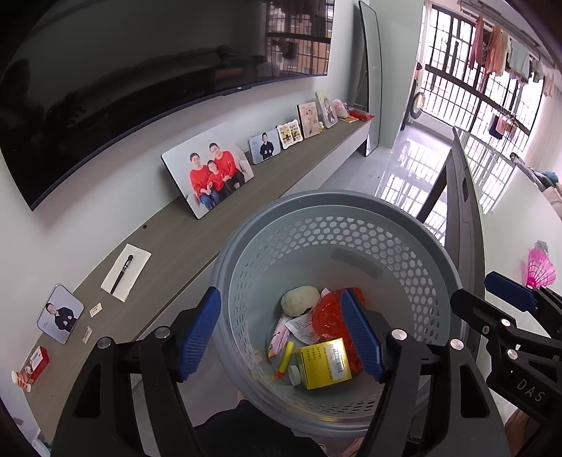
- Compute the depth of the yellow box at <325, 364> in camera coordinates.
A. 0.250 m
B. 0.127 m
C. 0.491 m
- A.
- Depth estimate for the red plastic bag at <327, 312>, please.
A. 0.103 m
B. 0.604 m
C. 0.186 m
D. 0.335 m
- D.
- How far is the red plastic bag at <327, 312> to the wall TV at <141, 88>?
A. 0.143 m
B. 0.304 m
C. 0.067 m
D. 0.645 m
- D.
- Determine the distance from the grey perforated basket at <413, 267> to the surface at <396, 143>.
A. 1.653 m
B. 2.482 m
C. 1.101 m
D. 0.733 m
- B.
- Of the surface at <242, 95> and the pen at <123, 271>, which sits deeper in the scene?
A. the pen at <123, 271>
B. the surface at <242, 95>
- B.
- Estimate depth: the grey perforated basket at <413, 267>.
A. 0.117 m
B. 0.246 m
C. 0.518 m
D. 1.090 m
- B.
